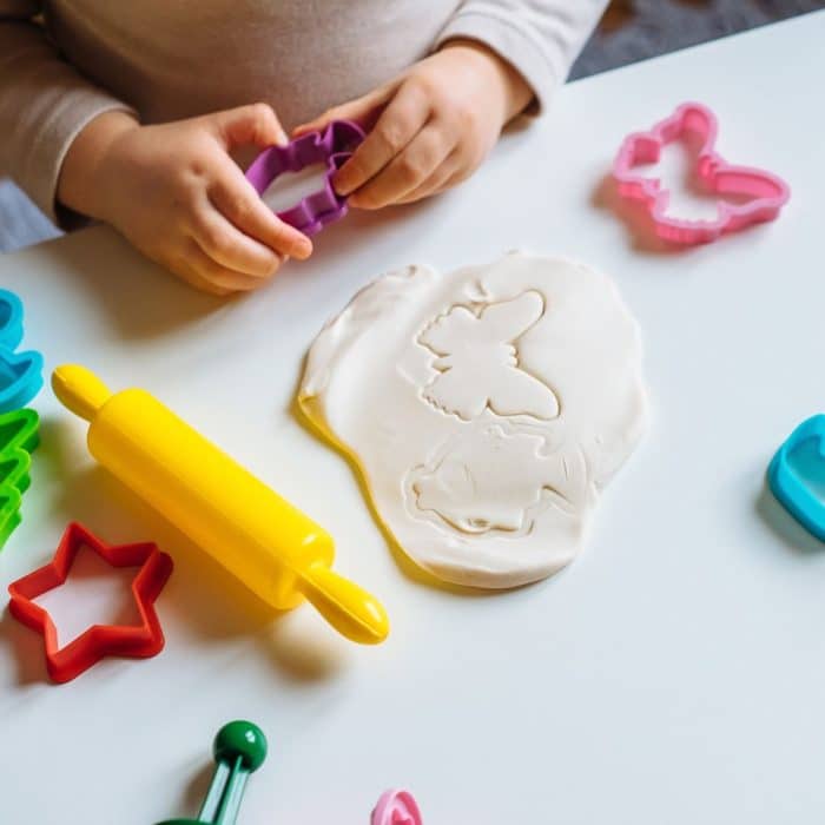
### Give me the longest visible dimension of the yellow rolling pin at <217, 503>.
163 millimeters

### Quick check: width of the purple cookie cutter at <303, 158>?
53 millimeters

### What does the pink butterfly cookie cutter at <707, 173> measure across?
77 millimeters

### Check whether the rolled out dough at <482, 410> measures more than 210 millimeters from side to side.
no

### how wide would u say the yellow rolling pin at <217, 503> is
33 millimeters

### What's the z-distance of the rolled out dough at <482, 410> from the camera?
657 millimeters

